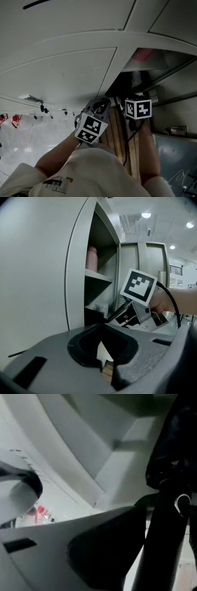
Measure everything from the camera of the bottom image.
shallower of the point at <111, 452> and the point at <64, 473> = point at <64, 473>
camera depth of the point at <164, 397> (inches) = 11.4
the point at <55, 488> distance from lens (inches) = 7.9
